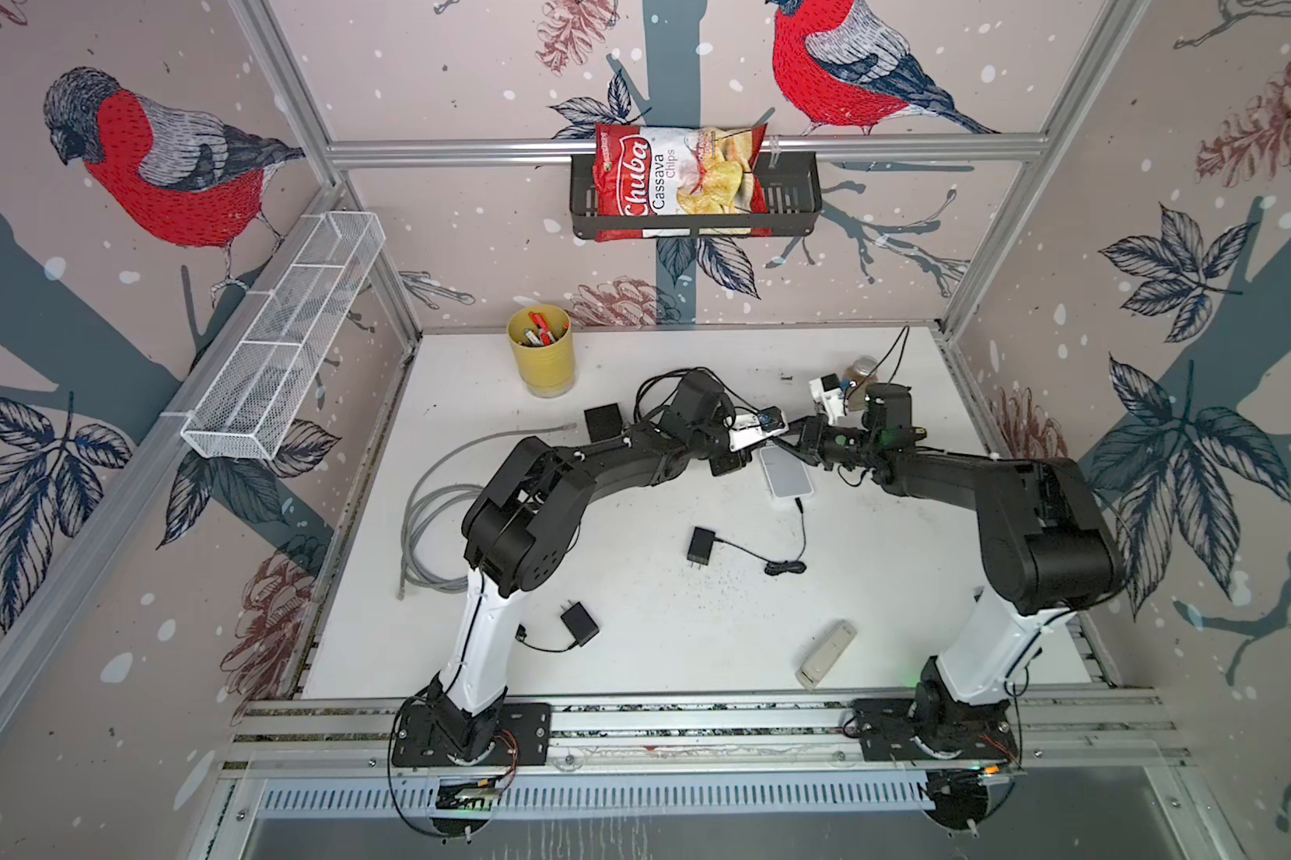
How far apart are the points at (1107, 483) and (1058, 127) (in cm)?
56.2
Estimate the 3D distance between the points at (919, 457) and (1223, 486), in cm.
35.2
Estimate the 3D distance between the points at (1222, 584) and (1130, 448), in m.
0.19
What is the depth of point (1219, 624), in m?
0.69
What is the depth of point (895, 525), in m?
0.94
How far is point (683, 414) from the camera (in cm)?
77.6
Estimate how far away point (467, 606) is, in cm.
59.5
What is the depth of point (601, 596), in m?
0.87
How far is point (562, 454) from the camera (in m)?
0.59
